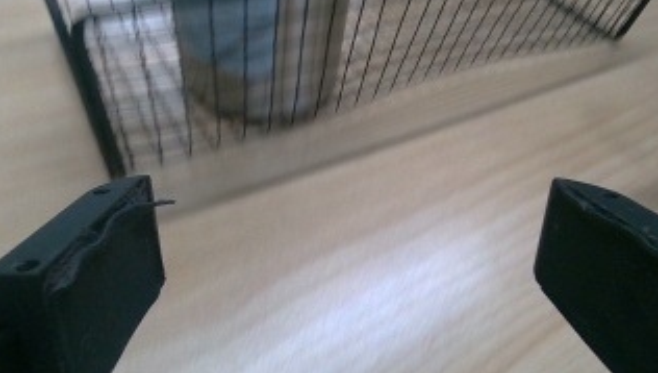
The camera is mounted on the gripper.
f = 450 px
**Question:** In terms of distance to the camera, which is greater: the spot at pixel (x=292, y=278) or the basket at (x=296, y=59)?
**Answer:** The basket at (x=296, y=59)

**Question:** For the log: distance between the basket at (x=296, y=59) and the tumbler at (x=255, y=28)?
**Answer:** Around 2.7 centimeters

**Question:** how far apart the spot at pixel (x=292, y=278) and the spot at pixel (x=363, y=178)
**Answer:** Around 6.7 centimeters

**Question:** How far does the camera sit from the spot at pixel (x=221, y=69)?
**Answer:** Around 21.6 centimeters

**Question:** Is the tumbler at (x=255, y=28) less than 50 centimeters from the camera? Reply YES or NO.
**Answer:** YES

